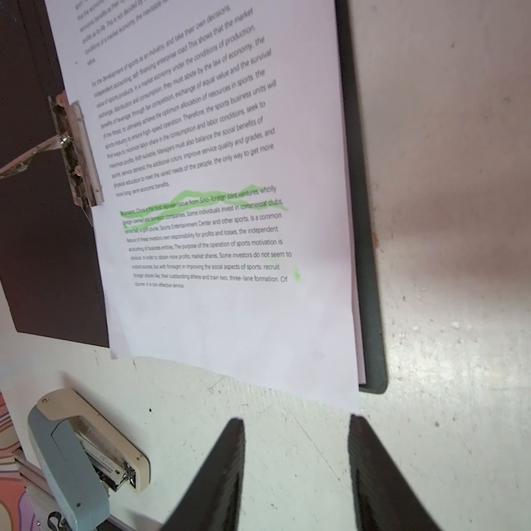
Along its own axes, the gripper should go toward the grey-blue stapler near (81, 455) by 21.0 centimetres to the left and 20.9 centimetres down.
